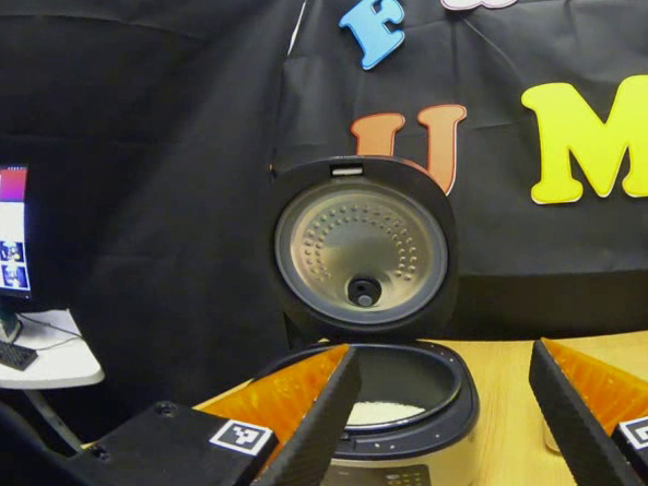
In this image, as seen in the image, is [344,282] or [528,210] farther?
[528,210]

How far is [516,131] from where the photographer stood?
61.6cm

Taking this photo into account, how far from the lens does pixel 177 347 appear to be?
3.019 ft

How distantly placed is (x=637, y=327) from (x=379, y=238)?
634 millimetres

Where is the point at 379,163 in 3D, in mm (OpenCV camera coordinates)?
(52, -87, 322)

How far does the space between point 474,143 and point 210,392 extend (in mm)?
1079

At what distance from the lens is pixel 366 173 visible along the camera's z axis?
33.1 cm

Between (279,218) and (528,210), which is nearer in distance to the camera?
(279,218)

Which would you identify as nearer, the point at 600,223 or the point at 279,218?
the point at 279,218

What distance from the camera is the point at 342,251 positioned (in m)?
0.395

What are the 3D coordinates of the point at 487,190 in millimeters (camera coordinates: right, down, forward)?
(349, -127, 676)

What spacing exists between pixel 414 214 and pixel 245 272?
0.749m

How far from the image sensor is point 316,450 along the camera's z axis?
92 millimetres

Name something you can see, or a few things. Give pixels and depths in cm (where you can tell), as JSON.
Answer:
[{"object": "rice cooker", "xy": [396, 461], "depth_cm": 19.5}, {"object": "pot", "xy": [385, 412]}]

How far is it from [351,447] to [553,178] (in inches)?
25.82

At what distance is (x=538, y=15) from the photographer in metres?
0.526

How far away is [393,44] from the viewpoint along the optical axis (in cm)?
81.2

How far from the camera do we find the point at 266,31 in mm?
983
